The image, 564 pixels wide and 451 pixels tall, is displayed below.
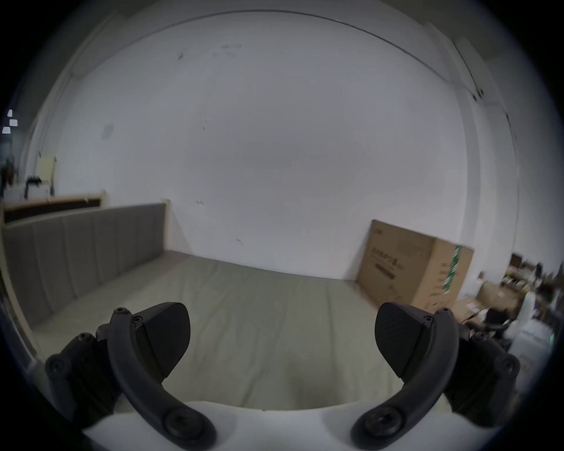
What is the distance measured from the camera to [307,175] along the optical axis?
1.089 metres

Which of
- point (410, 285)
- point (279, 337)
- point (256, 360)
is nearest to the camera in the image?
point (256, 360)

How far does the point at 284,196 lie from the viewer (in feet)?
3.625

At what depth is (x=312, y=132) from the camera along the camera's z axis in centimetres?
103.8

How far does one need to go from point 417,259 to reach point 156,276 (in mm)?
1374

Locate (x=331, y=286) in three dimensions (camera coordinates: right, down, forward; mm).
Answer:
(337, 412, 1063)

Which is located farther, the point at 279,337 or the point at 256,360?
the point at 279,337

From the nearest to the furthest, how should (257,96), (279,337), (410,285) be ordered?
(279,337) < (410,285) < (257,96)

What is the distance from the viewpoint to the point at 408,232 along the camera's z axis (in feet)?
2.522

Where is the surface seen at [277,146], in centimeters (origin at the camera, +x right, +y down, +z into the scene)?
(-3.5, -53.7, 104.7)

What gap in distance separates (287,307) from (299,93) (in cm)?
140.8

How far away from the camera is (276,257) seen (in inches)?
46.01

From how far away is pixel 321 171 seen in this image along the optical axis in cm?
108.8

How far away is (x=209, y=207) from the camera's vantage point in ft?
3.577

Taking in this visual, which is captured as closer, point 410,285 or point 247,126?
point 410,285

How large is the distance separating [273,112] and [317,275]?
1234 mm

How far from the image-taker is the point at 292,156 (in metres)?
1.063

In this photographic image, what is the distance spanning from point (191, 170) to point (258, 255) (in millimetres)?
790

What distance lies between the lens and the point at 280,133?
3.384 feet

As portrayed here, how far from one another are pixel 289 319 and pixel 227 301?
294 mm

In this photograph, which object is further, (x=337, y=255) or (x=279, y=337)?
(x=337, y=255)

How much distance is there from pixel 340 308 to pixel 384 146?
1221mm

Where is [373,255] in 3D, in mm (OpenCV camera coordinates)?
(657, 213, 1080)
